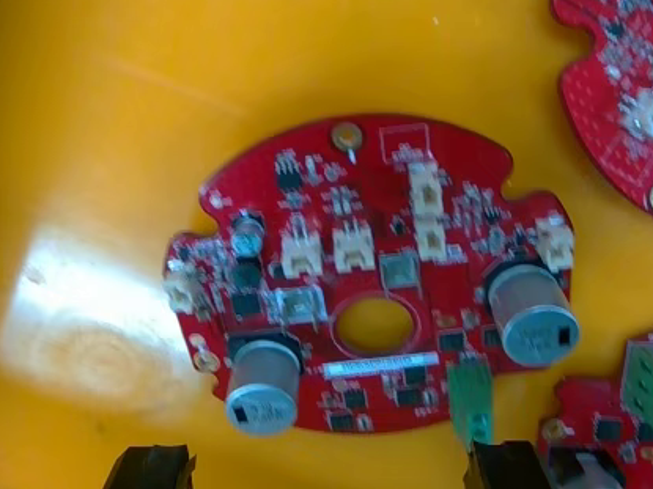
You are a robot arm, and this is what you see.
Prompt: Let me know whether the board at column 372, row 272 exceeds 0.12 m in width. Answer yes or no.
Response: no

